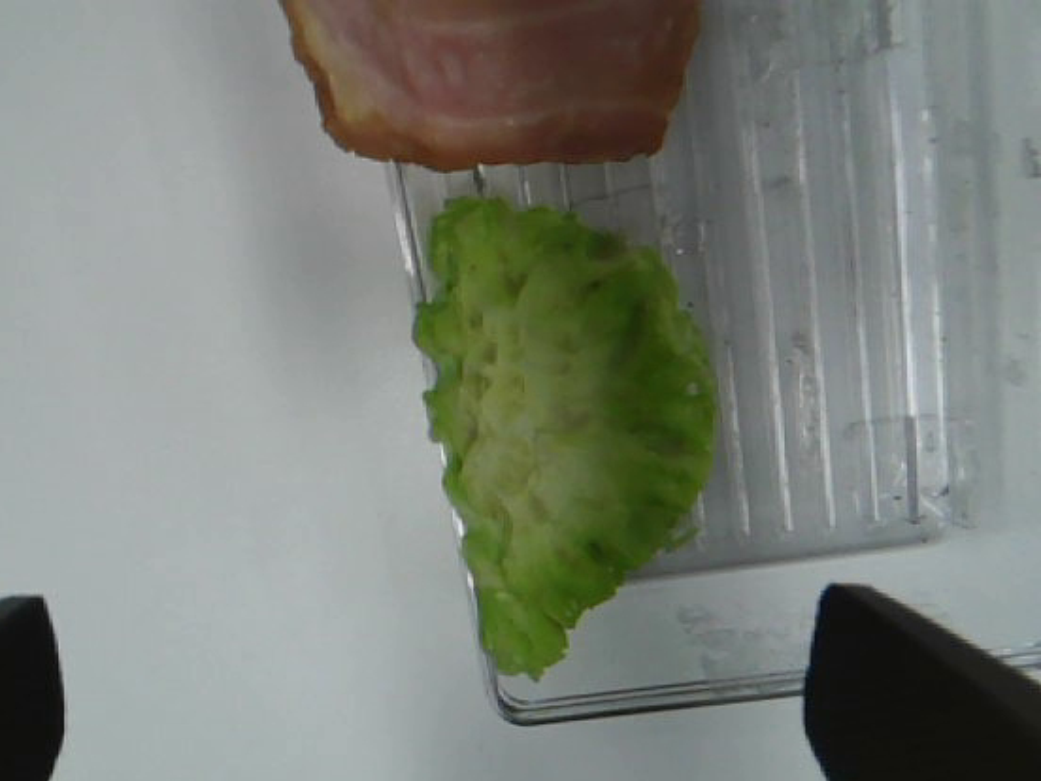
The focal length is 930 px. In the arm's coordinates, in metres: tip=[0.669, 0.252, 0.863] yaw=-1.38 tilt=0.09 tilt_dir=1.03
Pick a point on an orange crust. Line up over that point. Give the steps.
Orange crust: at (376, 140)
Going straight down, the gripper lands at: (450, 457)
Offset right in the picture ≈ -0.014 m
Offset up in the picture ≈ 0.063 m
Picture right, in the arm's axes = (cos(yaw), sin(yaw)) = (cos(-1.38), sin(-1.38)) = (0.190, -0.982)
Picture up, in the arm's axes = (-sin(yaw), cos(yaw)) = (0.982, 0.190)
Move = offset right * picture right + offset up * picture up = -0.014 * (0.190, -0.982) + 0.063 * (0.982, 0.190) = (0.059, 0.026) m
Target = tip + move = (0.669, 0.252) + (0.059, 0.026) = (0.728, 0.278) m
Length of the move = sqrt(0.059^2 + 0.026^2) = 0.064 m
Already lined up (within 0.02 m)? 0.064 >= 0.02, so no
